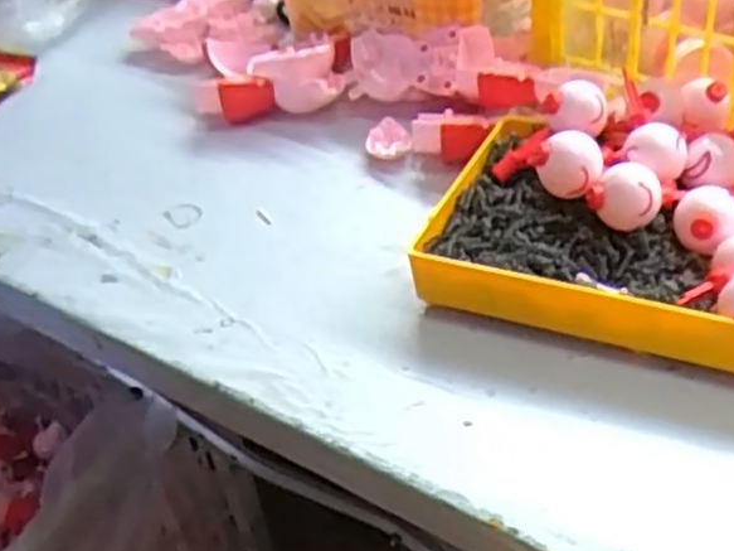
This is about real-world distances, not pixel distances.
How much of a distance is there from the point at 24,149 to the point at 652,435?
500mm

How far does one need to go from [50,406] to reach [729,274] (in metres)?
1.035

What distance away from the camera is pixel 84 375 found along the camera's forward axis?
116.8cm

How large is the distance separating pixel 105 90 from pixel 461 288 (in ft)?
1.414

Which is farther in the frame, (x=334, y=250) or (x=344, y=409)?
(x=334, y=250)

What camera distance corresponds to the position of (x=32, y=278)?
0.534 m

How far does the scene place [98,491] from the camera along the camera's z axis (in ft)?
2.769

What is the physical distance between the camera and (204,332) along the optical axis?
47.8 centimetres

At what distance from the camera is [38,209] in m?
0.592

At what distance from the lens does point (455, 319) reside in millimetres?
452

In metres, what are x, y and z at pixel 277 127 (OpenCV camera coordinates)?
(-0.062, -0.105, 0.652)

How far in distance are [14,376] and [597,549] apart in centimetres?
108.6

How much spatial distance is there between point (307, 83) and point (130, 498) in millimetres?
431

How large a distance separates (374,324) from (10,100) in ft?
1.387

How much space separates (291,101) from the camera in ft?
2.148

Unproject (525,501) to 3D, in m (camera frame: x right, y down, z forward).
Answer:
(0.068, 0.096, 0.362)

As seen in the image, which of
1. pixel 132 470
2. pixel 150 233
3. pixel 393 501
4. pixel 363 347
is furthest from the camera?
pixel 132 470

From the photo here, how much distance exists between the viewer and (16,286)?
0.532m

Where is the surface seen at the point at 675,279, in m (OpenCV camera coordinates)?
(0.155, 0.002, 0.421)

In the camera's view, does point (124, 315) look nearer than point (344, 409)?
No

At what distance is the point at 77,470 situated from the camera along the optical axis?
0.874 m

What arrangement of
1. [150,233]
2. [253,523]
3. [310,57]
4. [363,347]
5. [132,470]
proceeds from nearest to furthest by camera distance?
1. [363,347]
2. [150,233]
3. [310,57]
4. [132,470]
5. [253,523]

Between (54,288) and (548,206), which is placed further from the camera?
(54,288)
